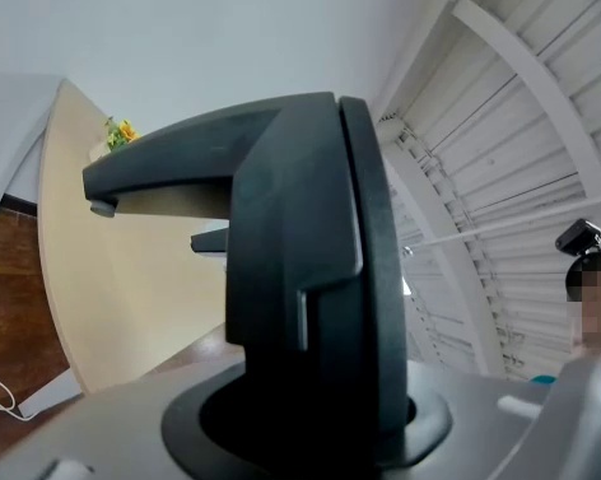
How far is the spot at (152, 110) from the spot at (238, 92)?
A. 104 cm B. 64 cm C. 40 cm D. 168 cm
C. 40 cm
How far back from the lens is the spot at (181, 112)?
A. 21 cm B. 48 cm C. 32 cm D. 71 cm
D. 71 cm
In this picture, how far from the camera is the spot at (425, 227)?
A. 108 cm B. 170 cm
B. 170 cm
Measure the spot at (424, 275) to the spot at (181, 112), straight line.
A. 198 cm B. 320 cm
B. 320 cm
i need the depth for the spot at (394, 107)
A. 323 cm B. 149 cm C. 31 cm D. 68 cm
B. 149 cm
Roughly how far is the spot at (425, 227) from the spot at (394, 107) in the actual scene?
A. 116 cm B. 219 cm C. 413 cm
A. 116 cm
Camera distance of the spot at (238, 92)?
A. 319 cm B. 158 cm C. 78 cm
C. 78 cm
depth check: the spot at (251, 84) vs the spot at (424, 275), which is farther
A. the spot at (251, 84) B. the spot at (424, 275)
B. the spot at (424, 275)
